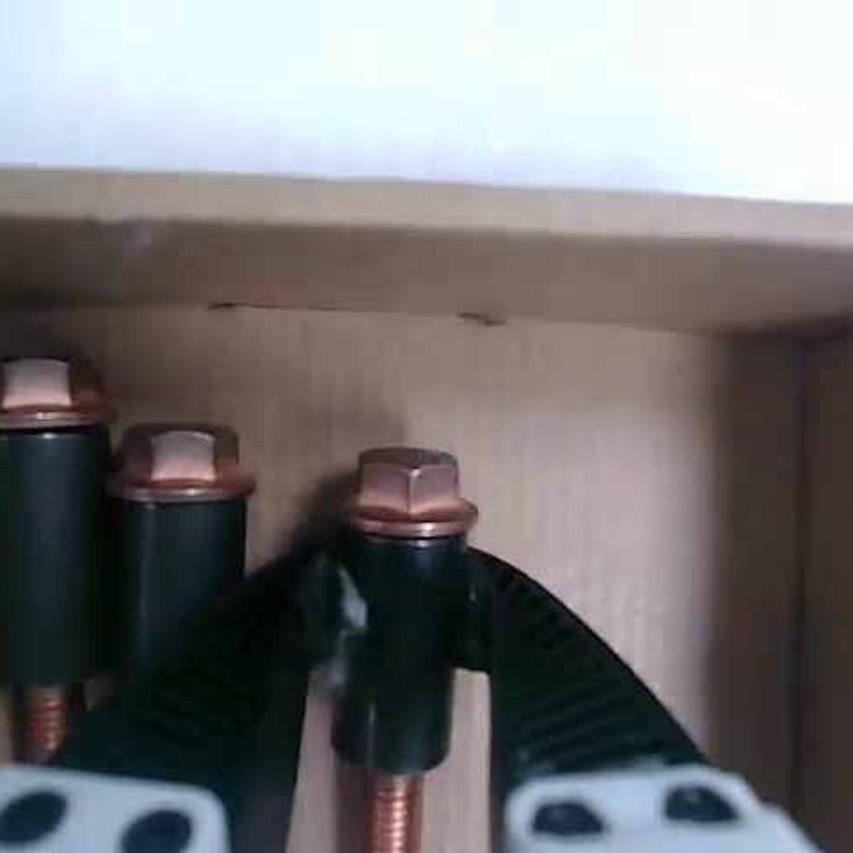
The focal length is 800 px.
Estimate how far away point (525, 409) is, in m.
0.136
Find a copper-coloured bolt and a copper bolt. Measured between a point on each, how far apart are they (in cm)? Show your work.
Copper-coloured bolt: pixel (409, 498), depth: about 11.0 cm
Copper bolt: pixel (393, 798), depth: about 12.0 cm
Difference in the image plane: about 4.6 cm
Depth difference = 12.0 - 11.0 = 1.0 cm
Distance = sqrt(difference in the image plane^2 + depth difference^2) = sqrt(4.6^2 + 1.0^2) = 4.7 cm
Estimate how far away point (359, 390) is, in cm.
13.4
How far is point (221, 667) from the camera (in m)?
0.095
